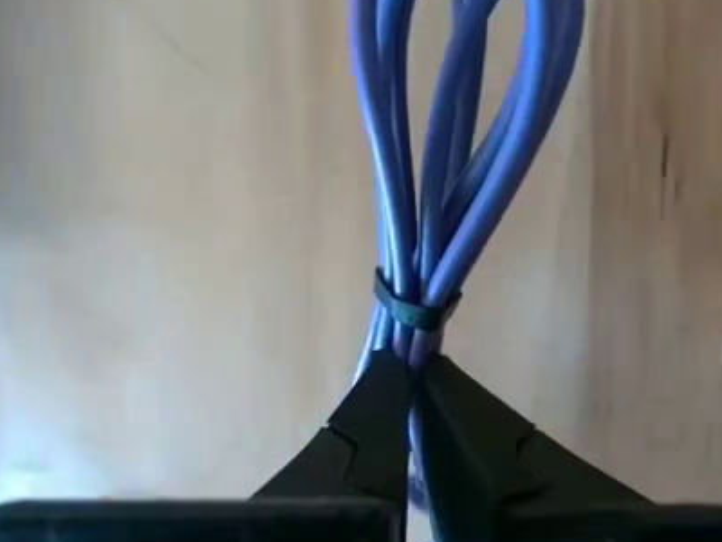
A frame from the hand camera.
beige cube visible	0
the spot at pixel (443,365) distance to camera (inches)	3.9
Distance (the spot at pixel (708,35), the spot at pixel (101,42)) (inches)	6.2
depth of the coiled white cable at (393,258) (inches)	Not visible
pixel of the wooden tabletop	(141,270)
